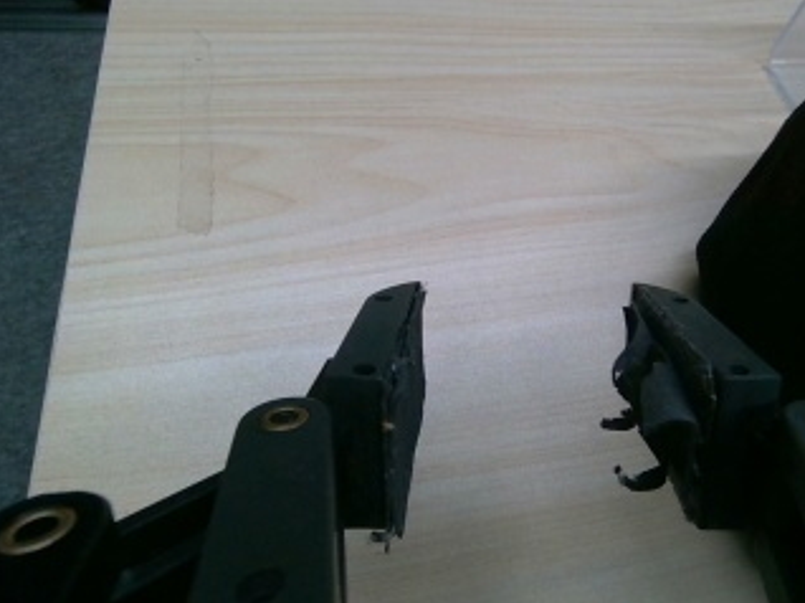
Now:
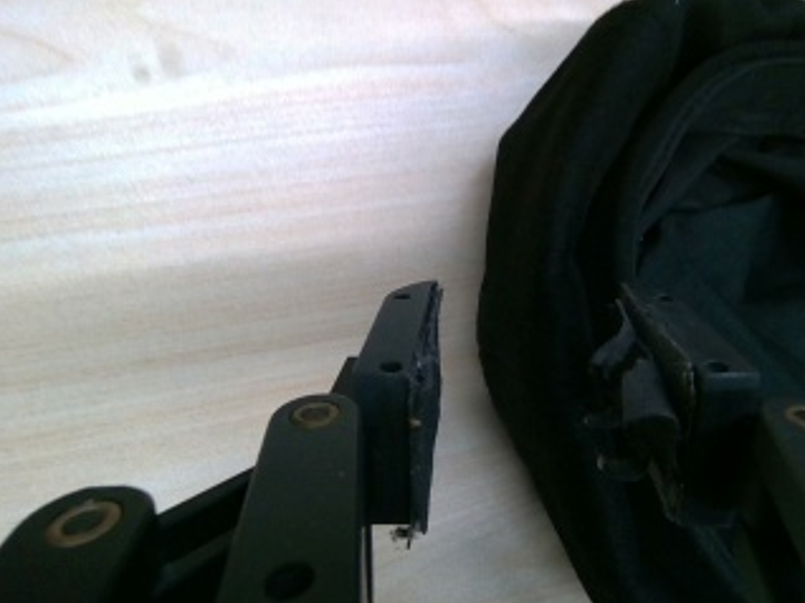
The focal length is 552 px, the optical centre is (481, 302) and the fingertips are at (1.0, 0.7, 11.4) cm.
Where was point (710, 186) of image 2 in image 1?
out of view
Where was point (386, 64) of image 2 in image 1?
[564, 195]
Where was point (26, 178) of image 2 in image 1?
[247, 298]
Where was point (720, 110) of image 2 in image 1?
out of view
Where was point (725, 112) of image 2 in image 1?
out of view
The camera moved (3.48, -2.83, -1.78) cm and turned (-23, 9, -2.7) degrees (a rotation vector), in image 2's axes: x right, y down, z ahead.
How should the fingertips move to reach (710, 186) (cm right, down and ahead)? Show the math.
In image 1: out of view, so can't triangulate
Depth by eye ≈ 17.4 cm
Right of the camera = (x − centre x) × depth ÷ focal length = (710 − 481) × 17.4 ÷ 552 = 7.2 cm
Down from the camera = (y − centre y) × depth ÷ focal length = (186 − 302) × 17.4 ÷ 552 = -3.7 cm
From the fingertips = (right, down, depth) − fingertips = (7.2, -3.7, 17.4) − (1.0, 0.7, 11.4) = (6.2, -4.4, 6.0) cm
Between the fingers? no
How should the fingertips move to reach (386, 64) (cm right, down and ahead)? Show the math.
In image 1: (564, 195)
Lens distortion: small
Corrected for the turn = (564, 195) rotated by (23, -9, 2.7) degrees = (494, -64)
Parallax in y = -64 − 64 = -128 px
Pixels from centre = -64 − 302 = -366 px
Depth = (focal length × move down − pixels from centre × move ahead) ÷ parallax = (552 × (-2.83) − (-366) × (-1.78)) ÷ (-128) = (-1562.16 − 651.48) ÷ (-128) = -2213.64 ÷ (-128) = 17.3 cm
Right of the camera = (x − centre x) × depth ÷ focal length = (386 − 481) × 17.3 ÷ 552 = -3.0 cm
Down from the camera = (y − centre y) × depth ÷ focal length = (64 − 302) × 17.3 ÷ 552 = -7.5 cm
From the fingertips = (right, down, depth) − fingertips = (-3.0, -7.5, 17.3) − (1.0, 0.7, 11.4) = (-4.0, -8.2, 5.9) cm
Between the fingers? no
